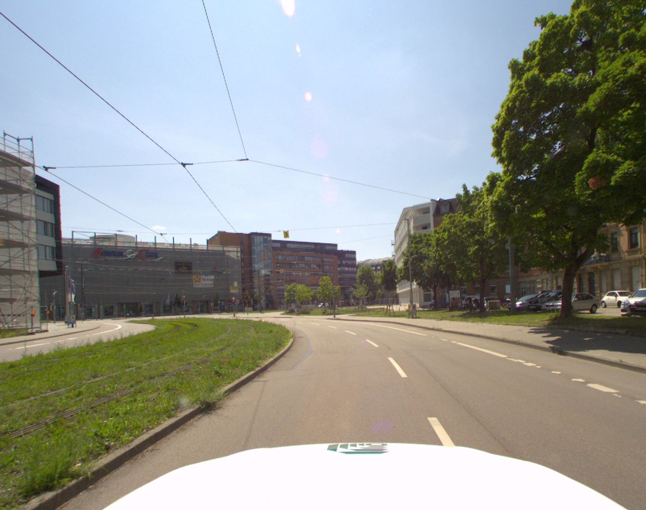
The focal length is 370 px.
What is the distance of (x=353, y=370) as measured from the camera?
8.34 meters

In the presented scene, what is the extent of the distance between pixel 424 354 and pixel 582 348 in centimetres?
451

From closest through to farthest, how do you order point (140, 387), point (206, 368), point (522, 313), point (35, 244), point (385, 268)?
point (140, 387), point (206, 368), point (522, 313), point (35, 244), point (385, 268)

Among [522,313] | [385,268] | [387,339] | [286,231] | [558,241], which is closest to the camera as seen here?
[387,339]

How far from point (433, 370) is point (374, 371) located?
1.35 m

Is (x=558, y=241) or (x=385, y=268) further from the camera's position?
(x=385, y=268)

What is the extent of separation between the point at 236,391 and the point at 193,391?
3.07 feet

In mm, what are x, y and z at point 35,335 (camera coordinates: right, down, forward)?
(-18306, 5266, 24872)

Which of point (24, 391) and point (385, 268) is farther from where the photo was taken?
point (385, 268)

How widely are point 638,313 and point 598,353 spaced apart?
9.23 m

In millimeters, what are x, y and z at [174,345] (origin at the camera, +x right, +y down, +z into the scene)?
(-5407, 3360, 13854)

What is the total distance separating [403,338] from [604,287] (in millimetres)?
32860

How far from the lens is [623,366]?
25.1 feet

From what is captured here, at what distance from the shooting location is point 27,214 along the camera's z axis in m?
29.8

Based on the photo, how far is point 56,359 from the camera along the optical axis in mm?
11181

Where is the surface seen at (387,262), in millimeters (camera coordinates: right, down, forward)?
(7300, 923, 40160)

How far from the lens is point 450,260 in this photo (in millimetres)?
29167

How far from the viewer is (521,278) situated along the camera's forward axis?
5540 cm

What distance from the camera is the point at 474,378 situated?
6.92 metres

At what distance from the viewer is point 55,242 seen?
62627 mm

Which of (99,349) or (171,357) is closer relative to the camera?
(171,357)

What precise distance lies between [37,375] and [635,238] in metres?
43.3

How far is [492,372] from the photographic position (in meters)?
7.67
